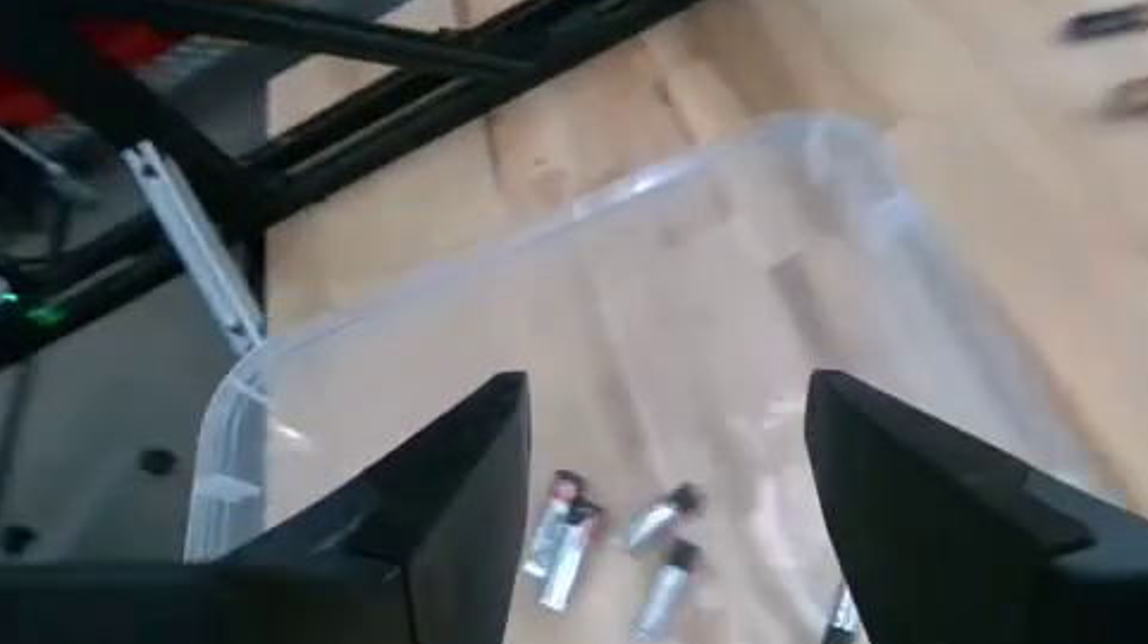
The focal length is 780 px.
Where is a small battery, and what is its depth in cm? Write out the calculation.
Location: (583, 521)
Edges: (551, 609), (590, 503)
Size in pixels = √((590 − 551)² + (609 − 503)²) = 113 px
True size ≈ 5.0 cm
Depth = focal length × true size ÷ size in pixels = 780 × 5.0 ÷ 113 = 34.5 cm
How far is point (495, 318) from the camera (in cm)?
46.1
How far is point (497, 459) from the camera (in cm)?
8.1
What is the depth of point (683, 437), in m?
0.374
